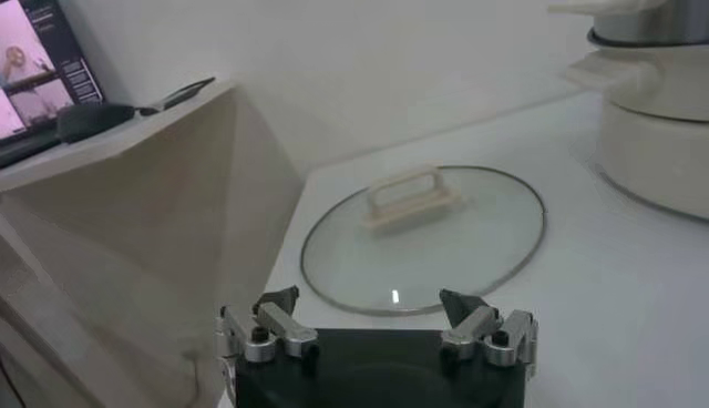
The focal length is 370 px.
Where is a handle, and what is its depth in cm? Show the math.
Position in the image: (437, 197)
Edges: (369, 207), (445, 183)
Span in the image = sqrt((445 - 369)^2 + (207 - 183)^2) = 80 px
True span: about 9.0 cm
Distance from the camera = focal length * true span / span in the image = 370 * 9.0 / 80 = 41.6 cm
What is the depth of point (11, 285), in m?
0.723
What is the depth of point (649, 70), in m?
0.273
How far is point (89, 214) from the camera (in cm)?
80.1
